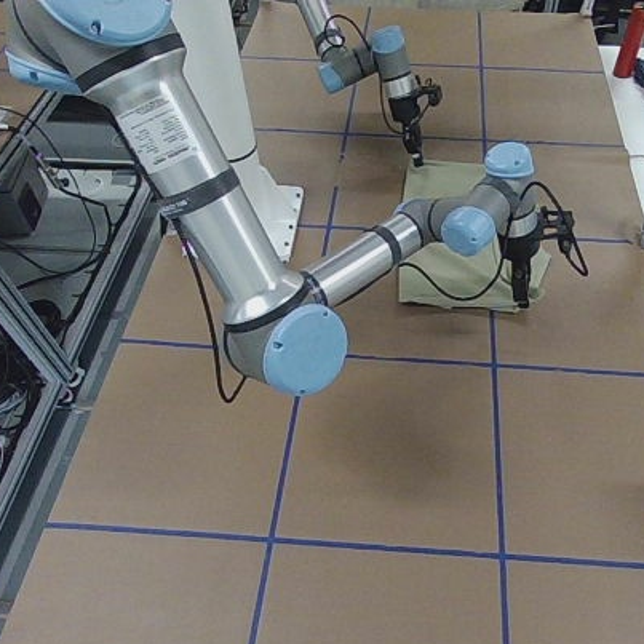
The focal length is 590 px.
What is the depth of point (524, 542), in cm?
101.8
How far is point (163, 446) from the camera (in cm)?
112.1
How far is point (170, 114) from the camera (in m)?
0.600
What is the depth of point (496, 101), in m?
1.806
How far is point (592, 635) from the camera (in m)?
0.933
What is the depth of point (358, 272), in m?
0.939
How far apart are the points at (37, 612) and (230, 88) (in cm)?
99.7
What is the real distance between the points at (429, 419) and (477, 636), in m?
0.399
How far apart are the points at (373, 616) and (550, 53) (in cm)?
187.6
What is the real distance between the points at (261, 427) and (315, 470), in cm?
14.5
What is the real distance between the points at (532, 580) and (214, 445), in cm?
62.2
